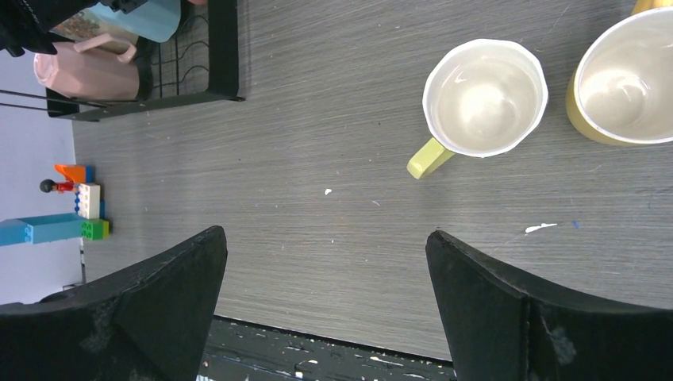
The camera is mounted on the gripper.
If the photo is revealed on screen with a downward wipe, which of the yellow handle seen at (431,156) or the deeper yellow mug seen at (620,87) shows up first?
the deeper yellow mug
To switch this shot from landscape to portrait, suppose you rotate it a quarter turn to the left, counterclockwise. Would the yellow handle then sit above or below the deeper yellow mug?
below
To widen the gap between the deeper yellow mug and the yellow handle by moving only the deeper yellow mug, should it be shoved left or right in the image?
right
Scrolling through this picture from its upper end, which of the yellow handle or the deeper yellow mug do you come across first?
the deeper yellow mug
